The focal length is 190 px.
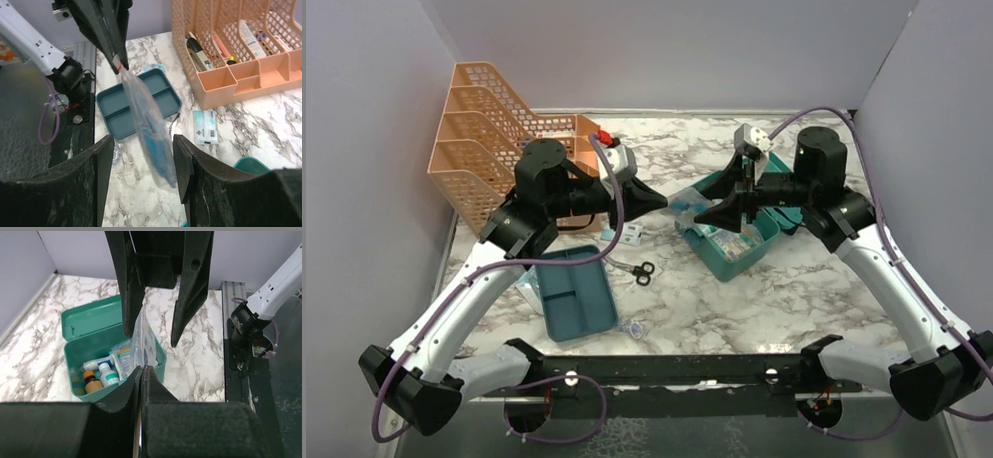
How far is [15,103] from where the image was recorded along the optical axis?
630mm

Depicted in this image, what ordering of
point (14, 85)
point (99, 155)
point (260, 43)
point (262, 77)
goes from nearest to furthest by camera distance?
point (99, 155) < point (262, 77) < point (260, 43) < point (14, 85)

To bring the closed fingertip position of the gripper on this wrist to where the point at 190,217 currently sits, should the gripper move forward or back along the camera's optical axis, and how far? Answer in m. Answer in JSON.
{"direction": "back", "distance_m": 0.059}

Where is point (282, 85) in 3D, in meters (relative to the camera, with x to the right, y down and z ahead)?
(0.350, -0.078, 0.492)

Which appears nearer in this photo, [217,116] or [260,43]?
[217,116]

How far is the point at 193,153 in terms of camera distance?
10.0 cm

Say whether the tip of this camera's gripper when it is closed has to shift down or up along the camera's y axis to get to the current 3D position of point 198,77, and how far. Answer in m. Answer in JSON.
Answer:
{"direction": "up", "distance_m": 0.113}

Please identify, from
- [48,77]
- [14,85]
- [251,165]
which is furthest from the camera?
[14,85]

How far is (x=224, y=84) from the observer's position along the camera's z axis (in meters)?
0.521

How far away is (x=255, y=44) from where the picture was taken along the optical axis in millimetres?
579

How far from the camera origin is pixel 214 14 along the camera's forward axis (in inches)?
24.69

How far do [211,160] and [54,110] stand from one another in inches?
23.88

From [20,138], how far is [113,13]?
573 mm

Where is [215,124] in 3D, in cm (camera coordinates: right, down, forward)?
(16.9, 2.8, 49.4)

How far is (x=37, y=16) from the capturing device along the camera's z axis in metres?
0.647

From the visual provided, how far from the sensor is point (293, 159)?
427 millimetres

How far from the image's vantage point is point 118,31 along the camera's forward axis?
0.144m

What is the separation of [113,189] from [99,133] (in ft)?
0.530

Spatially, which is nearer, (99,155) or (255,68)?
(99,155)

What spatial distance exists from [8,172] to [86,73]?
0.374 meters

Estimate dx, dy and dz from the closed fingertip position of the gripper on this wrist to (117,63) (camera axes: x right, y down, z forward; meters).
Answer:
(-0.021, -0.058, -0.001)

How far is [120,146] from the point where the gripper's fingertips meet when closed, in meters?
0.368

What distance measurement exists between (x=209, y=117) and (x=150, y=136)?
38.9cm

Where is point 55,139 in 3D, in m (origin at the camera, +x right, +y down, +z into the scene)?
(-0.282, 0.072, 0.537)

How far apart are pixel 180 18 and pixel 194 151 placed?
50.7 centimetres

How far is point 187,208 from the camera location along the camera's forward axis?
0.097m

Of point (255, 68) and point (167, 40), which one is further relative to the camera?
point (167, 40)
